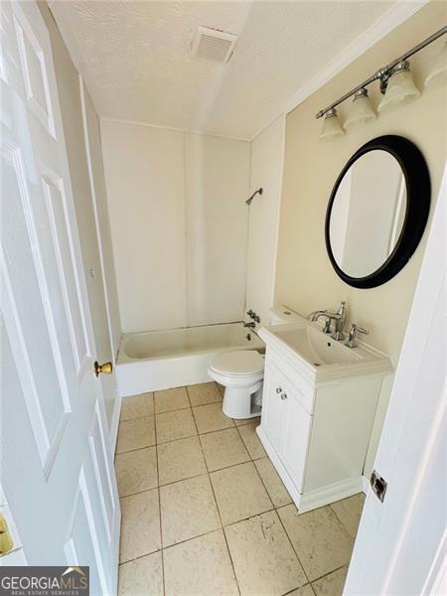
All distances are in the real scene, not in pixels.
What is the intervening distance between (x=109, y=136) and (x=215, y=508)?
286 cm

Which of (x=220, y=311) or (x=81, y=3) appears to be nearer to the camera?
(x=81, y=3)

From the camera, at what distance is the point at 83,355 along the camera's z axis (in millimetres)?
873

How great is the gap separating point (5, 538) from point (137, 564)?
1.14m

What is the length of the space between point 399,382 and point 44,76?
1158 mm

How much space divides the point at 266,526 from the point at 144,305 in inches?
81.8

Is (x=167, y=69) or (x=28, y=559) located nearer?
(x=28, y=559)

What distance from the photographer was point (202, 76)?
1538mm

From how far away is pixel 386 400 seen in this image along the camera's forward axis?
4.13 feet

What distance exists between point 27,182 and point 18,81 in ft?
0.70

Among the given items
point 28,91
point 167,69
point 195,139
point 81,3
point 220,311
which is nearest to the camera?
point 28,91

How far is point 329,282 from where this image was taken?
1600mm

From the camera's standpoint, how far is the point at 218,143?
2469 mm

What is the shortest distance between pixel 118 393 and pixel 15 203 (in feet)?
6.62

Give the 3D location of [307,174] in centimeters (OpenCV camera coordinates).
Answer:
(59, -87, 174)

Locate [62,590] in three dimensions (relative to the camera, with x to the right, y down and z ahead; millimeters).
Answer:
(-351, 636, 538)

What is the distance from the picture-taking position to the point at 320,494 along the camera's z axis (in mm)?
1365

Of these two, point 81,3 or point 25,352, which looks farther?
point 81,3

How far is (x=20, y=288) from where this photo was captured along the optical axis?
0.47m

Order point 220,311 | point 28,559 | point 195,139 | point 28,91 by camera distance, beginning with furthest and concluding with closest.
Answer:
point 220,311, point 195,139, point 28,91, point 28,559

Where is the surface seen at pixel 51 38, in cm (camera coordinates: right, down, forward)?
(-73, -111, 105)

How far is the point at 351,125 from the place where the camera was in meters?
1.34

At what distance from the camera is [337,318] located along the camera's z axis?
56.4 inches
